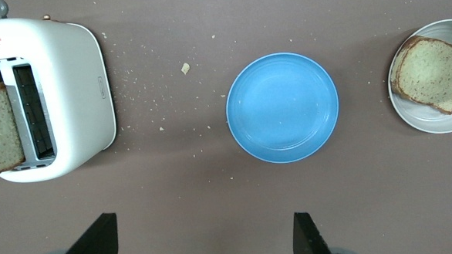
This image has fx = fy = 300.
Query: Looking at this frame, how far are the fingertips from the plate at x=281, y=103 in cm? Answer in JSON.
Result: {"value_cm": 40.1}
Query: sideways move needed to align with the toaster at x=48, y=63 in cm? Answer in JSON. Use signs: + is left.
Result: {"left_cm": 21.8}
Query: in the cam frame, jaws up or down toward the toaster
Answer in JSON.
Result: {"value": "up"}
